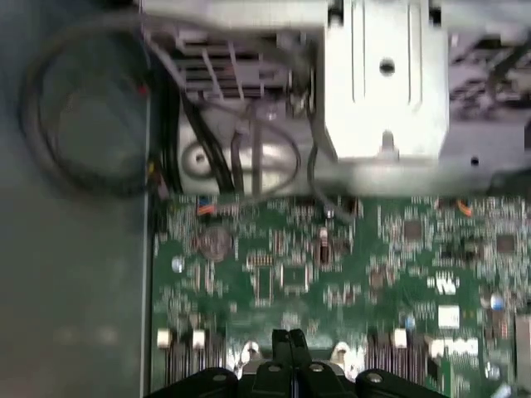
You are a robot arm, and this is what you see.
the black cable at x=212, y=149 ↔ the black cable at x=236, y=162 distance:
18 mm
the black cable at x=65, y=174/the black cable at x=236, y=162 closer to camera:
the black cable at x=65, y=174
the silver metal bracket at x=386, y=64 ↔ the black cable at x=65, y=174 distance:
125 mm
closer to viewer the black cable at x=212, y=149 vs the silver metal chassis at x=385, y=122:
the silver metal chassis
